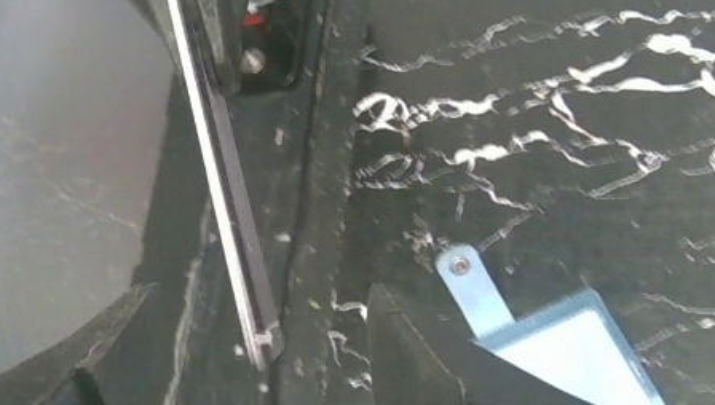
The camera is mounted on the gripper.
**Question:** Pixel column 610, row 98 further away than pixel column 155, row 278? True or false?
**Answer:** false

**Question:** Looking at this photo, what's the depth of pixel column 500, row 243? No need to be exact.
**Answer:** It's about 393 mm away.

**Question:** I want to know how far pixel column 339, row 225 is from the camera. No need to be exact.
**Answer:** Around 436 mm.

